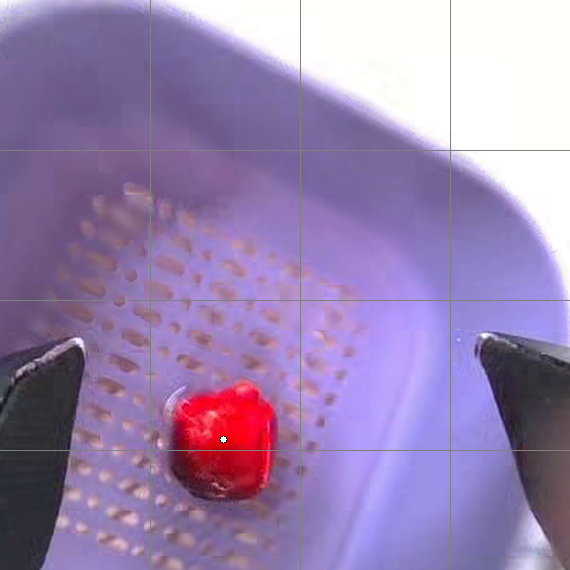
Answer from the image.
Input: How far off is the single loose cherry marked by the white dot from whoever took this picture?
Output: 5.9 in, roughly.
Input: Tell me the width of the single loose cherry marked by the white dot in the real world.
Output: That'd be about 1.2 in.
